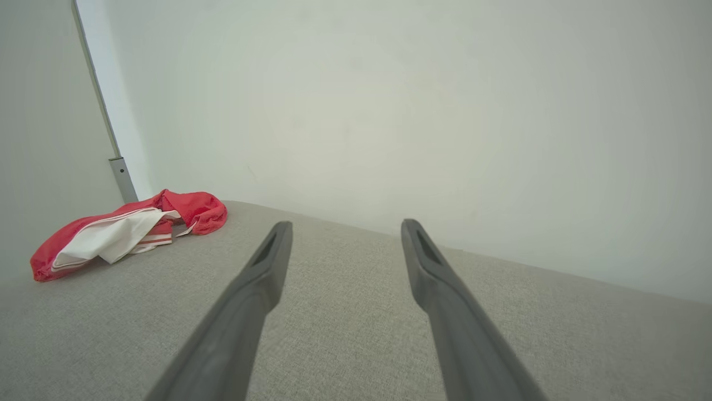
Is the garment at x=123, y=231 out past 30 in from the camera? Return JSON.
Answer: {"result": false}
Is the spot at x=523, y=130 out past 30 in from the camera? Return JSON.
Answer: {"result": false}
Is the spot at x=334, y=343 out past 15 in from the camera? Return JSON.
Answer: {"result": false}
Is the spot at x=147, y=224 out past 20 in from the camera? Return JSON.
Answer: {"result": false}
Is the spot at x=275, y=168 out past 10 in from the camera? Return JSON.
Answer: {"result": true}
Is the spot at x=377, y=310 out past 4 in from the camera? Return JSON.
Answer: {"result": true}
